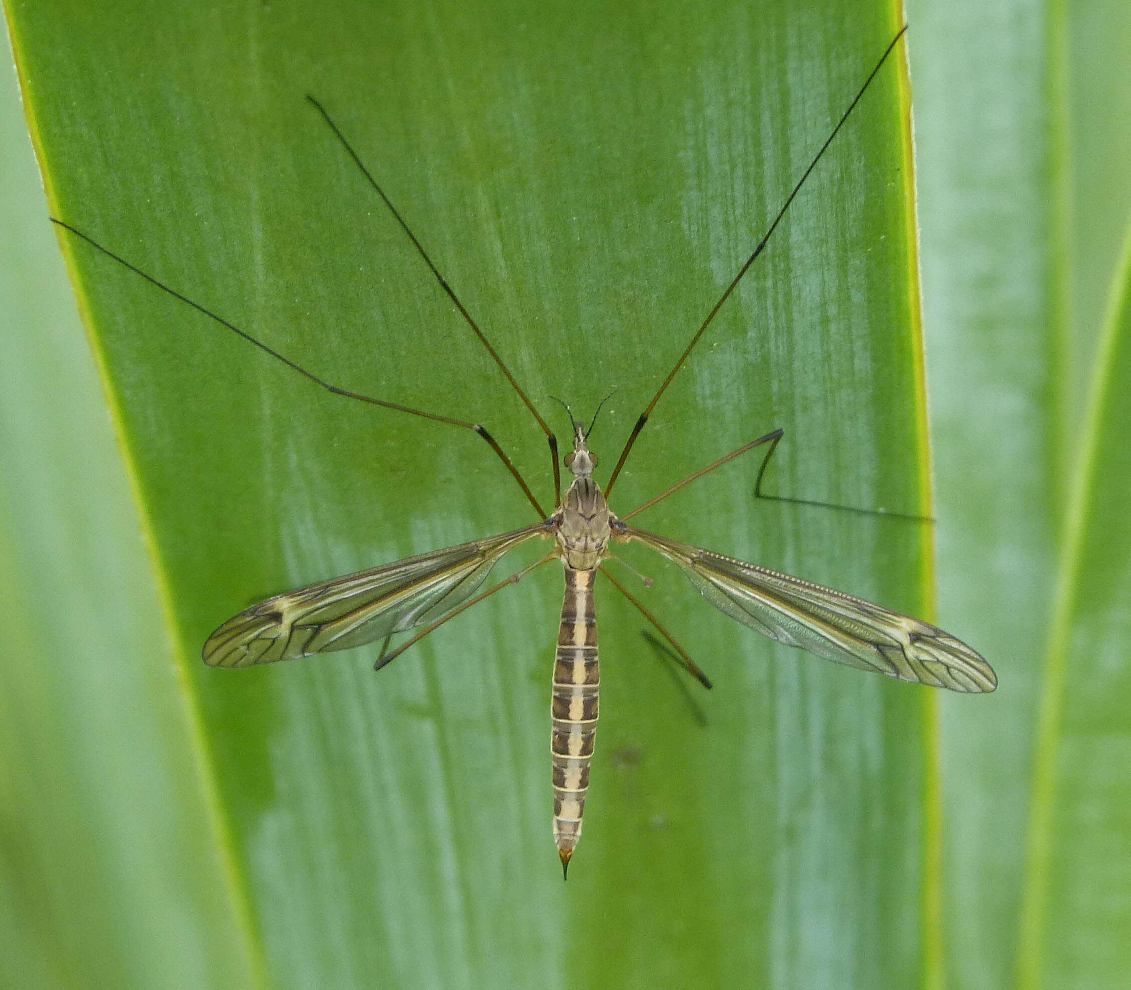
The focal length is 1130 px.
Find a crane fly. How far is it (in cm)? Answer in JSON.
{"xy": [581, 562], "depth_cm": 6.8}
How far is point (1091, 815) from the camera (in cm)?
6.1
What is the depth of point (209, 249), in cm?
5.6
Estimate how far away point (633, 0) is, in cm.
5.3
